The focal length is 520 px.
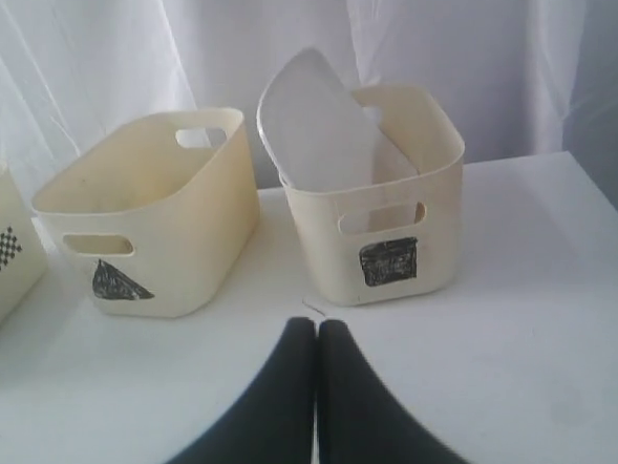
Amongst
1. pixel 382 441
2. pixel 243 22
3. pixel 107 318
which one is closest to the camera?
pixel 382 441

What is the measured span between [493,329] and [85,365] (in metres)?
0.400

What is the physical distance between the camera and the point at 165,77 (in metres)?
0.736

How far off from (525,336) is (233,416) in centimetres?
42.5

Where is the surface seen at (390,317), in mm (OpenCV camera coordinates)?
(79, 82, 499)

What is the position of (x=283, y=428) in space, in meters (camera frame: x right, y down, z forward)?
(-0.004, 0.028, 0.075)

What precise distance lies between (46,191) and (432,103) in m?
0.426

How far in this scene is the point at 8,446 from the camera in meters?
0.471

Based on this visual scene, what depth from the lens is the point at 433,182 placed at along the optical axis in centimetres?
43.4

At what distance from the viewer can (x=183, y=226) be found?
0.503 metres

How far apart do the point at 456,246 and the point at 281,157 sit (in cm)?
18.6

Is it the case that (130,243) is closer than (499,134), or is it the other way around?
(130,243)

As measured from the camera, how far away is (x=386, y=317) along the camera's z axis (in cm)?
50.0

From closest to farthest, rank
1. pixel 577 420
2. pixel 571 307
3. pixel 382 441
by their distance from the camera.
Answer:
pixel 382 441 < pixel 577 420 < pixel 571 307

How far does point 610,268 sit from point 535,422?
0.196 m

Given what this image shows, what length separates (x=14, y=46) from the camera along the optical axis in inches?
28.39

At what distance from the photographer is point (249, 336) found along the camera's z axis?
51.8 centimetres

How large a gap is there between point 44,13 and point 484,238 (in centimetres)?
63.4

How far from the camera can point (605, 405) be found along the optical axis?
0.385 meters

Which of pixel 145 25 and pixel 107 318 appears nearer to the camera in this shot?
pixel 107 318

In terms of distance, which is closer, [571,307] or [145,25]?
[571,307]

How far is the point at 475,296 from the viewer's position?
0.500 meters

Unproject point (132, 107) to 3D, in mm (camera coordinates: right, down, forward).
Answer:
(-261, -184, 767)
